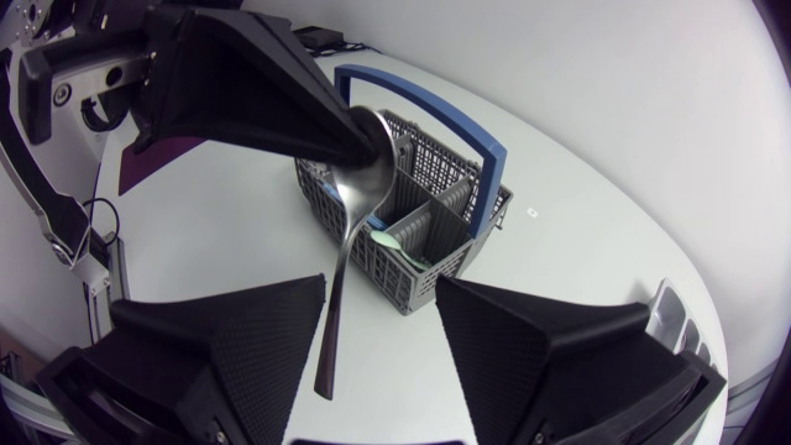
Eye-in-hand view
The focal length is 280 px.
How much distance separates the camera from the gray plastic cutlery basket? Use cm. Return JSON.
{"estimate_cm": 28.1}
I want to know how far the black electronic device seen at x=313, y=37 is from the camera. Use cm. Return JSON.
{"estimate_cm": 87.1}
